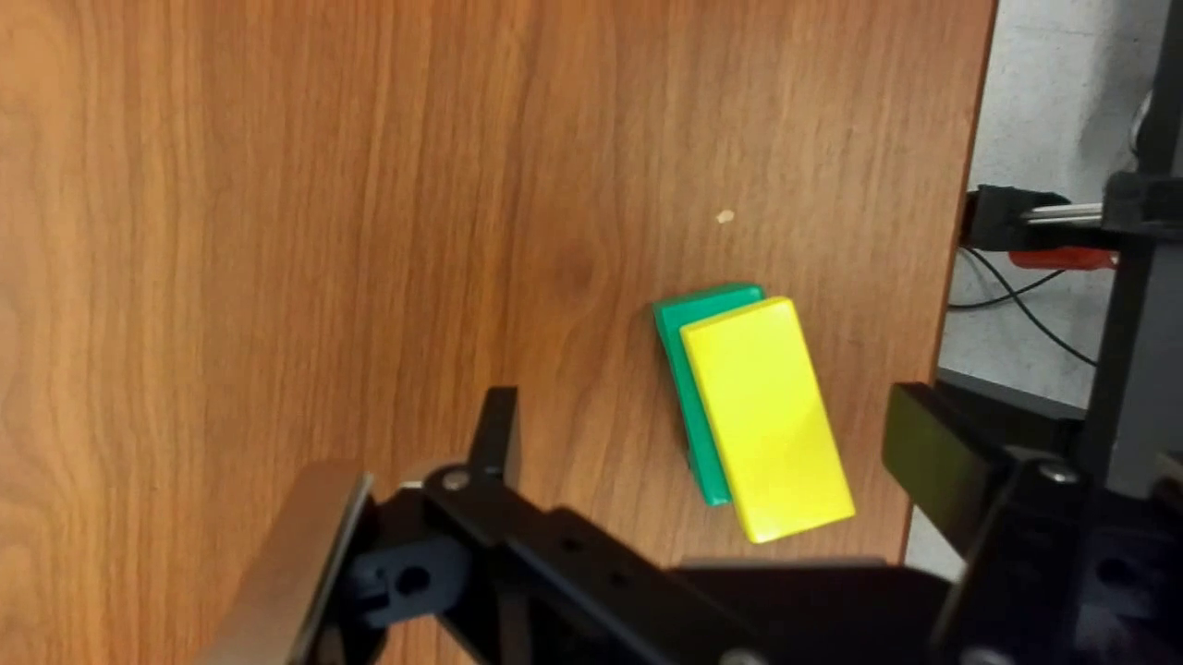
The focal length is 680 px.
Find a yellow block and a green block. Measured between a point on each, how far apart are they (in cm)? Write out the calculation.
Yellow block: at (745, 344), depth ≈ 17.1 cm
Green block: at (691, 308), depth ≈ 19.1 cm
Gap in the image plane ≈ 1.5 cm
Depth gap = 19.1 − 17.1 = 2.0 cm
Distance = √(gap in the image plane² + depth gap²) = √(1.5² + 2.0²) = 2.5 cm
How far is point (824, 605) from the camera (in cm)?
8.9
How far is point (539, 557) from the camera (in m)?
0.088
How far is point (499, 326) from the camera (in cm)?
21.9
